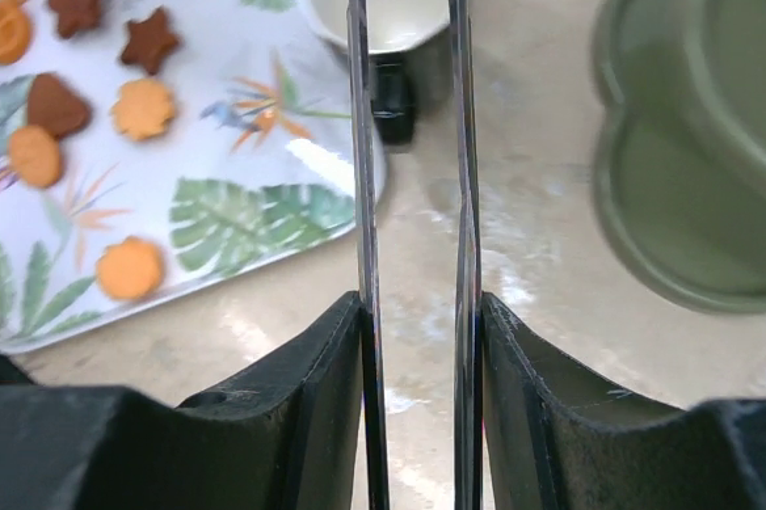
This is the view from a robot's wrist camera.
### From the camera's point of view, which way should the gripper move to reach the orange biscuit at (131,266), right or left?
left

### If the gripper pushed the orange biscuit sideways away from itself, which way would the orange biscuit slide, right or left, from the camera's view?
left

